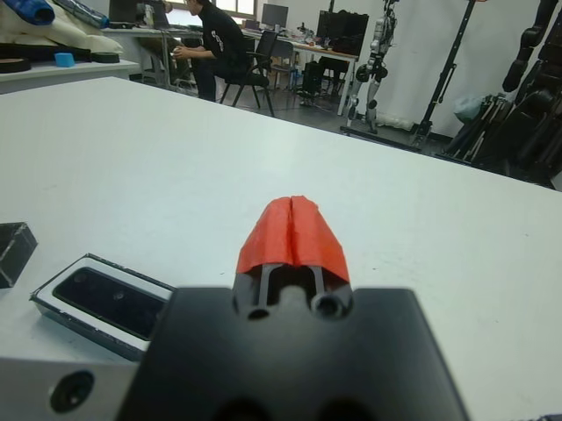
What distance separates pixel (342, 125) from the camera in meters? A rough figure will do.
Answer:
3.1 m
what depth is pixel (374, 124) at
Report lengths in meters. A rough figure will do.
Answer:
3.2 m
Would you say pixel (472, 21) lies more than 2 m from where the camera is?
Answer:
Yes
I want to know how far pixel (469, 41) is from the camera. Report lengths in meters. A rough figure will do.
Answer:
2.6 m
